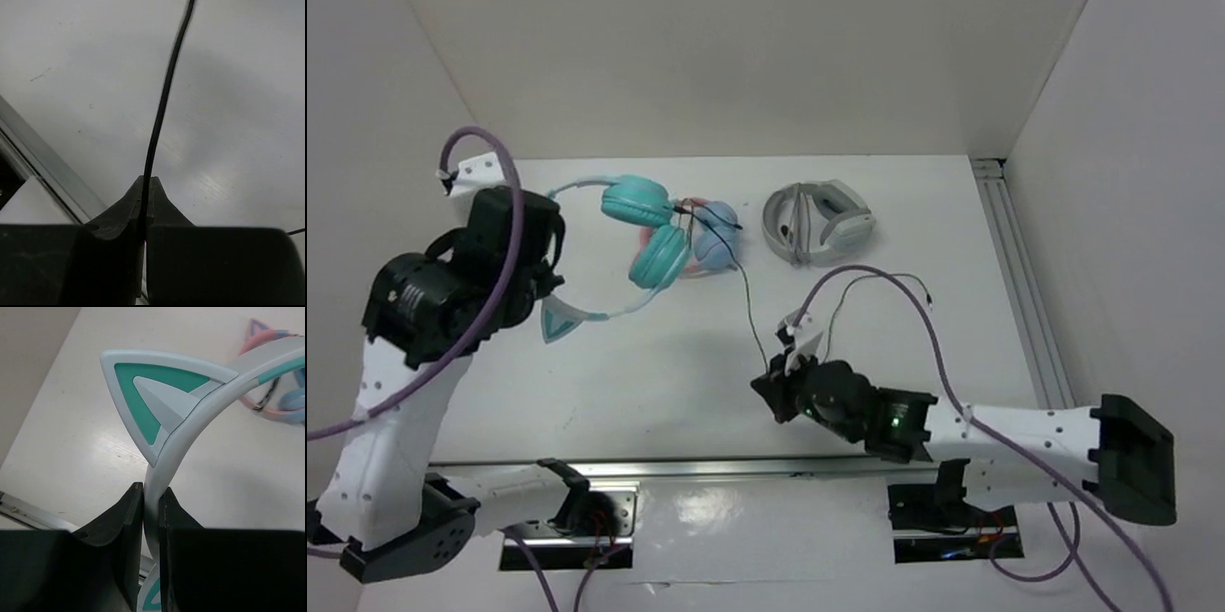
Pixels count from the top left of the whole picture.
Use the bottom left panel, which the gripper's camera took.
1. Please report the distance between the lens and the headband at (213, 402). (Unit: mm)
100 millimetres
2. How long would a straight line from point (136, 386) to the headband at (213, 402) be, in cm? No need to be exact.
3 centimetres
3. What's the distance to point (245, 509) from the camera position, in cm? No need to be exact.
50 centimetres
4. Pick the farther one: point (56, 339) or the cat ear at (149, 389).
point (56, 339)
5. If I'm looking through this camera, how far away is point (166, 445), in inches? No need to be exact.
4 inches
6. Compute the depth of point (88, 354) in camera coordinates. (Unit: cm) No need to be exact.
54 centimetres
